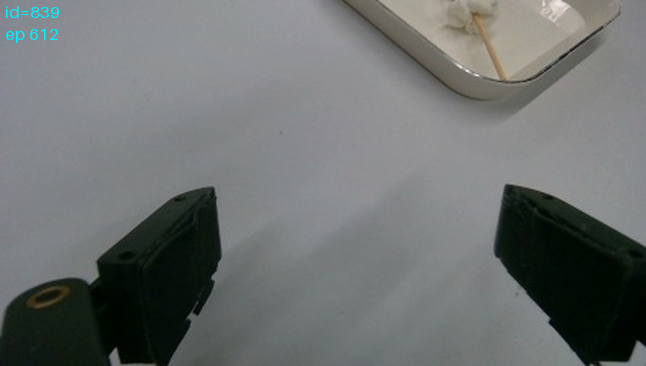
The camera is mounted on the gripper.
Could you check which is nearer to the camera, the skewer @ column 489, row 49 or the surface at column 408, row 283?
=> It looks like the surface at column 408, row 283 is nearer.
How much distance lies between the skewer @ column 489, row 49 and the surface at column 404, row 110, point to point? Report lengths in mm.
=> I'd say 76mm.
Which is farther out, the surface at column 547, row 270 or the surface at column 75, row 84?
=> The surface at column 75, row 84 sits farther back.
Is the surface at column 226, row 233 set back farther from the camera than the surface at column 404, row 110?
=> no
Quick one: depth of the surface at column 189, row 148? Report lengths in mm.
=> Looks like 138mm.
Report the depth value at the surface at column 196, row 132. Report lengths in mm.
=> Somewhere near 143mm.
